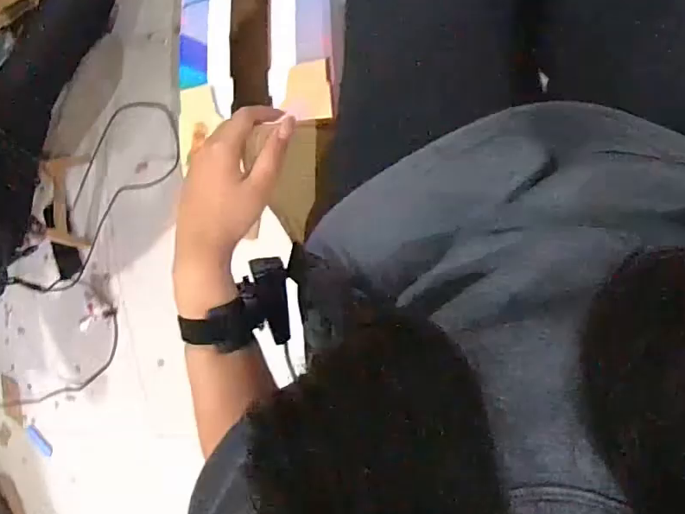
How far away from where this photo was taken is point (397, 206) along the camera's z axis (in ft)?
1.230

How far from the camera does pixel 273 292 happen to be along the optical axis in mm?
447

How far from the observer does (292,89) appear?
723 mm

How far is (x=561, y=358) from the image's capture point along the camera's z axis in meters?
0.200

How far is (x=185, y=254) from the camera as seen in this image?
1.318 feet

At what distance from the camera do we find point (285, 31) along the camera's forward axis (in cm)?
72.4

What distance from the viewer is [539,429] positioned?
18.3cm

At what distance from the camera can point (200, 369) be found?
40.0 centimetres
